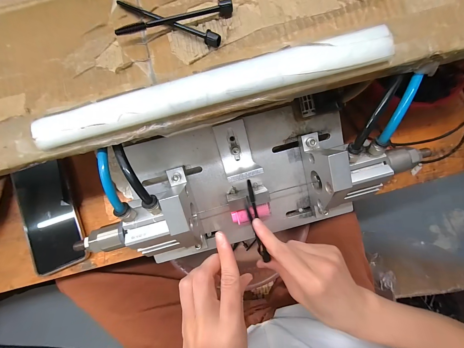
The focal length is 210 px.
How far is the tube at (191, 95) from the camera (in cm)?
16.6
